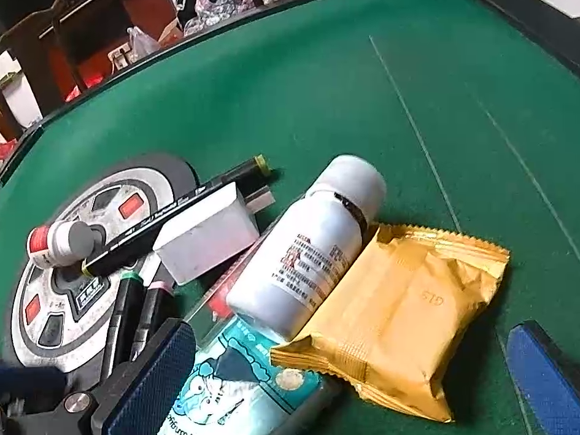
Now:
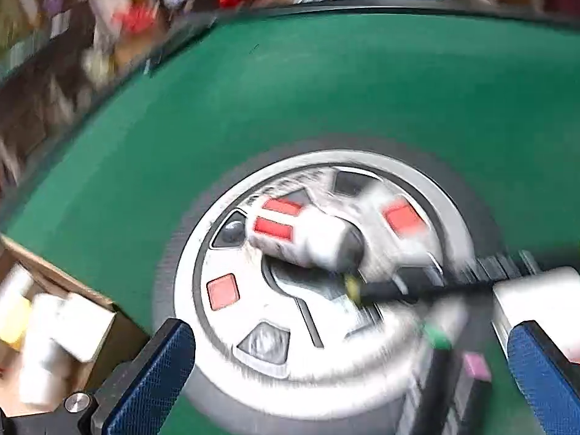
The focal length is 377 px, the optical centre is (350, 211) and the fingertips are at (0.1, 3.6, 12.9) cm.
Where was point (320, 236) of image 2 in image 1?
[60, 236]
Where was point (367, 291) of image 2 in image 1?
[89, 262]
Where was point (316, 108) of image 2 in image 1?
[102, 155]
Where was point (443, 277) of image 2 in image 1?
[137, 231]
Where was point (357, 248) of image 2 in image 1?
[99, 240]
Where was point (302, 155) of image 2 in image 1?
[82, 194]
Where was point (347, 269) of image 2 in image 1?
[88, 255]
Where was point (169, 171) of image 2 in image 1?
[11, 248]
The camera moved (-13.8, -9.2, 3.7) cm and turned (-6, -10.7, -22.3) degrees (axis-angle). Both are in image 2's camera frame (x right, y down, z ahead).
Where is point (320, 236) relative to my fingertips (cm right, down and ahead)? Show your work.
In image 1: (60, 236)
Lens distortion: too large to triangulate
Estimated depth ≈ 20.8 cm
Right of the camera = (x − centre x) × depth / focal length = (320 − 350) × 20.8 / 377 = -1.7 cm
Down from the camera = (y − centre y) × depth / focal length = (236 − 211) × 20.8 / 377 = 1.4 cm
From the fingertips = (right, down, depth) − fingertips = (-1.7, 1.4, 20.8) − (0.1, 3.6, 12.9) = (-1.8, -2.2, 7.9) cm
Between the fingers? no
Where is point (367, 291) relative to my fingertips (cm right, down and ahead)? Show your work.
In image 1: (89, 262)
Lens distortion: too large to triangulate
Estimated depth ≈ 20.2 cm
Right of the camera = (x − centre x) × depth / focal length = (367 − 350) × 20.2 / 377 = 0.9 cm
Down from the camera = (y − centre y) × depth / focal length = (291 − 211) × 20.2 / 377 = 4.3 cm
From the fingertips = (right, down, depth) − fingertips = (0.9, 4.3, 20.2) − (0.1, 3.6, 12.9) = (0.8, 0.7, 7.3) cm
Between the fingers? no
